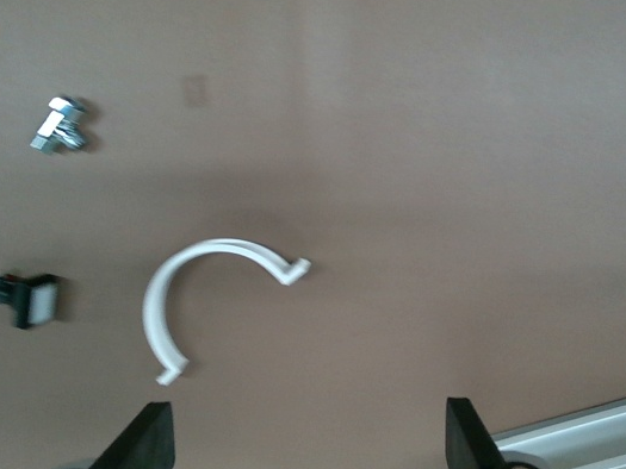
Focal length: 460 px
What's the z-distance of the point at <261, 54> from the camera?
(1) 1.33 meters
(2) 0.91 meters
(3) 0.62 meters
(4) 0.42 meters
(4)
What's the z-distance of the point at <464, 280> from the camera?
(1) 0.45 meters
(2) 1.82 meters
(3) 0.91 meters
(1)
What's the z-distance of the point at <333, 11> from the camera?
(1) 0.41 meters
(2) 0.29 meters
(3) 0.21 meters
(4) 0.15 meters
(1)
